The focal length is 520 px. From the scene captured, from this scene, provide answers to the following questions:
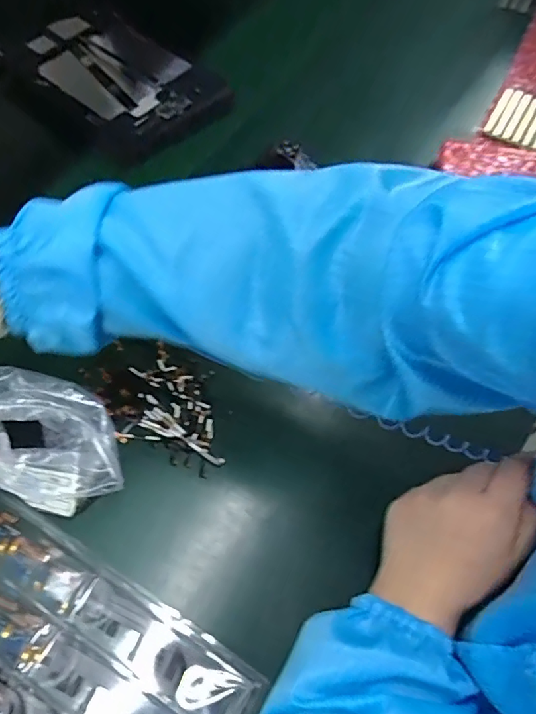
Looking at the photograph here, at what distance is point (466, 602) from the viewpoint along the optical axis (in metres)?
0.322

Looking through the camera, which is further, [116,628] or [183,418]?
[183,418]

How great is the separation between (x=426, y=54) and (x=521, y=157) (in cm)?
23.3

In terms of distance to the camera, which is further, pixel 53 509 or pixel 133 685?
pixel 53 509

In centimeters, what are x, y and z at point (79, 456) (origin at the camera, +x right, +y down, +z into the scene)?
(-13.5, 7.2, 33.9)

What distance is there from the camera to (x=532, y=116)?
2.256 feet

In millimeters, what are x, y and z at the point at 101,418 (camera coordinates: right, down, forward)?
(-117, 44, 337)

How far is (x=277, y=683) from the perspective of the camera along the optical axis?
0.985 feet

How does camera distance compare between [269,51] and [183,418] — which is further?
[269,51]

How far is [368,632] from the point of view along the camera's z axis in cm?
30.2

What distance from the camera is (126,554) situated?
0.340 metres

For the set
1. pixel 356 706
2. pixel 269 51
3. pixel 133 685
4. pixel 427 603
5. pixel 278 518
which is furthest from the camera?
pixel 269 51

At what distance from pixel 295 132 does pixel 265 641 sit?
2.380ft

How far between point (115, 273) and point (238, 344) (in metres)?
0.083

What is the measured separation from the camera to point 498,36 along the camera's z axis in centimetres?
77.6

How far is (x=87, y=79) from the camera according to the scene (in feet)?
1.986

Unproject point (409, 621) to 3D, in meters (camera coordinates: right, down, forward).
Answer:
(0.082, 0.163, 0.313)

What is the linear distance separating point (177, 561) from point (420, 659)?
0.161m

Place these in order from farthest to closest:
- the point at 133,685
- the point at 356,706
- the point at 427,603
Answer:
the point at 427,603, the point at 133,685, the point at 356,706

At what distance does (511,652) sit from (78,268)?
315mm

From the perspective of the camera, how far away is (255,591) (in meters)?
0.342

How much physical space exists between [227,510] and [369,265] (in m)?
0.195

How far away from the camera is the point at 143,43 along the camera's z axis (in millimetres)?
654
